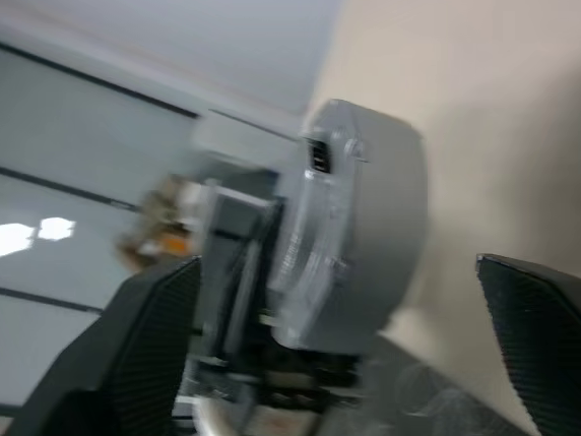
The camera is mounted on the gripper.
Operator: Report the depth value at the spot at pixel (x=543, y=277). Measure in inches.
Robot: 3.0 in
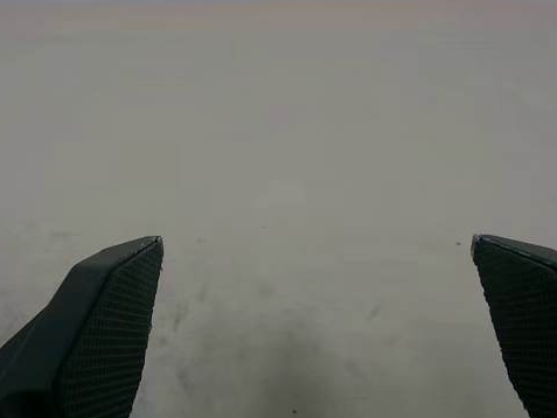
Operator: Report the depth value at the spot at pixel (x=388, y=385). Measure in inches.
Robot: 5.4 in
